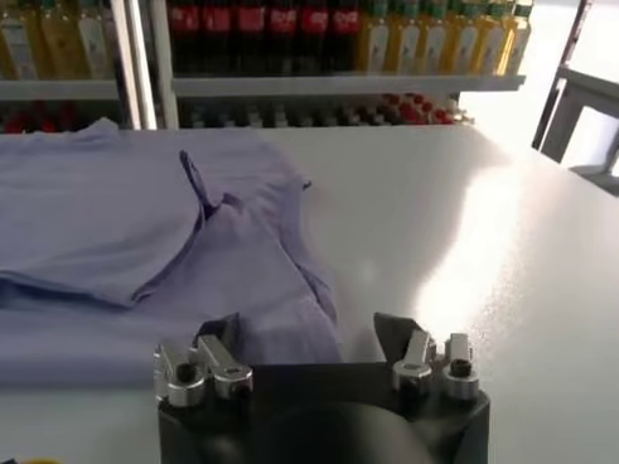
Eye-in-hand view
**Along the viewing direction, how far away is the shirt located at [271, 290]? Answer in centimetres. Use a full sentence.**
The distance between the lens and the shirt located at [271, 290] is 25.4 centimetres.

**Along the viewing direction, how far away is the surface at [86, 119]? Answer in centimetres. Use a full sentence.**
The distance between the lens and the surface at [86, 119] is 108.7 centimetres.

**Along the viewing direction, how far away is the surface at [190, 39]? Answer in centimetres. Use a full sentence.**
The distance between the lens and the surface at [190, 39] is 89.2 centimetres.

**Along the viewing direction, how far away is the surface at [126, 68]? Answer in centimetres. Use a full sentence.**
The distance between the lens and the surface at [126, 68] is 79.3 centimetres.

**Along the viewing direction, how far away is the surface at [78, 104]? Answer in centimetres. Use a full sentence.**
The distance between the lens and the surface at [78, 104] is 107.5 centimetres.

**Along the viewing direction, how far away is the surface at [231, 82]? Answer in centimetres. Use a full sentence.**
The distance between the lens and the surface at [231, 82] is 92.5 centimetres.

